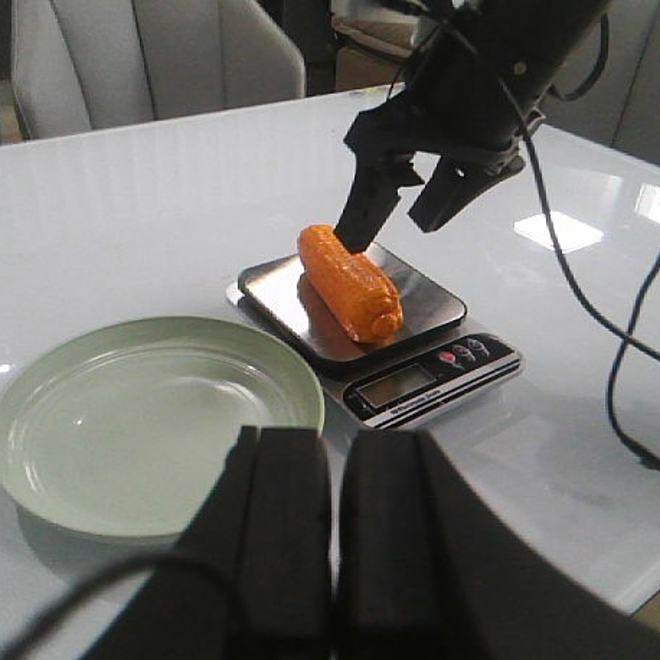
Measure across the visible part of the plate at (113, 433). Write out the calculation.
Actual size ≈ 19.3 cm
Edges: (24, 508), (262, 333)
Size in the image = sqrt((262 - 24)^2 + (508 - 333)^2) = 295 px
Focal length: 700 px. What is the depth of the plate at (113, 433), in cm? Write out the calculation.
Distance = focal length * actual size / size in the image = 700 * 19.3 / 295 = 45.8 cm
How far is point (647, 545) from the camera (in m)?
0.409
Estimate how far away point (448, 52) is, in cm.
35.6
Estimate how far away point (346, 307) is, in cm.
47.8
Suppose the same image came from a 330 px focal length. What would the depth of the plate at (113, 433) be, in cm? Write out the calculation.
Distance = focal length * actual size / size in the image = 330 * 19.3 / 295 = 21.6 cm
